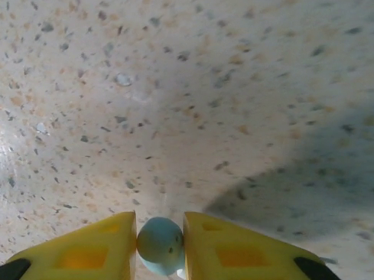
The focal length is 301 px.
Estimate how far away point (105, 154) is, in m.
0.107
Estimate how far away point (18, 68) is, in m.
0.106
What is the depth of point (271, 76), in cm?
7.8
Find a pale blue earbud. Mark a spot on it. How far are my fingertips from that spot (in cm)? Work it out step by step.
Where the fingertips would meet: pixel (160, 227), depth ≈ 9.3 cm
Pale blue earbud: pixel (158, 246), depth ≈ 9.1 cm
Forward = object depth - fingertip depth = 9.1 - 9.3 = -0.2 cm
Right of the fingertips ≈ 0.0 cm
Down from the fingertips ≈ 0.5 cm
Distance = sqrt(forward^2 + right^2 + down^2) = sqrt((-0.2)^2 + 0.0^2 + 0.5^2) = 0.5 cm
